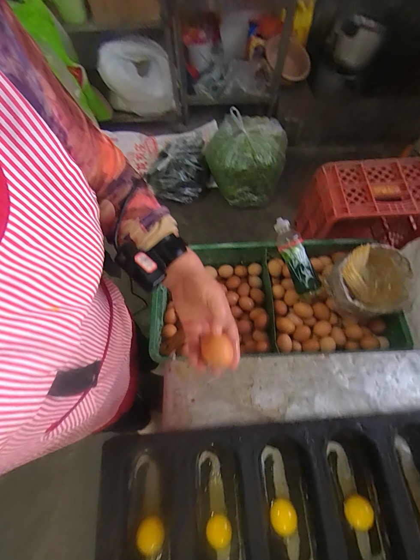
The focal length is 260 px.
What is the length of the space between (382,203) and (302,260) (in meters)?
0.249

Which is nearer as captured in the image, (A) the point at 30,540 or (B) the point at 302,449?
(B) the point at 302,449

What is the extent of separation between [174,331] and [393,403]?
0.505 m

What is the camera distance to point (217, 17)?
124.7 centimetres

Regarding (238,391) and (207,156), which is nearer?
(238,391)

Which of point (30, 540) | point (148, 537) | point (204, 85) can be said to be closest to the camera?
point (148, 537)

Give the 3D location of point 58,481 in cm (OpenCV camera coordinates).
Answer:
(-63.0, 84.1, 107.3)

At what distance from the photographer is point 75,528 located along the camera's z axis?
3.298 feet

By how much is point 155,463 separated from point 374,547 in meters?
0.316

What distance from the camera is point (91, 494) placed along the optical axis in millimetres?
1058

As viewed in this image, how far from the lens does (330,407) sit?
1.376 feet

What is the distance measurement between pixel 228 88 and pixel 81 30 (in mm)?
765

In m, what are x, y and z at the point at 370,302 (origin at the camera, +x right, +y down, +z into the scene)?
(0.397, 0.056, 0.638)

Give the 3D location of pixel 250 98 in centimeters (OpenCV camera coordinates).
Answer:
(23.4, -105.5, 149.9)

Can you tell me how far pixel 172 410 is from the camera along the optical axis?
0.423 metres

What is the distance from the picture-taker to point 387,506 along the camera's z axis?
0.346 metres

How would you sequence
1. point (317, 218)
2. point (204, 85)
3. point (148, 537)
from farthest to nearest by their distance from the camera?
point (204, 85), point (317, 218), point (148, 537)

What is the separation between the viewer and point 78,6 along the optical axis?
108.4 cm

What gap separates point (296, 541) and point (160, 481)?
0.202 metres

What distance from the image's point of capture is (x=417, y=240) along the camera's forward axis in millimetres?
715

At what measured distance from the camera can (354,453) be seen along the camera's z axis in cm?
38.2

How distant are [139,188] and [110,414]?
510 millimetres

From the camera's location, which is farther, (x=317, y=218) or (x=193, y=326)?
(x=317, y=218)
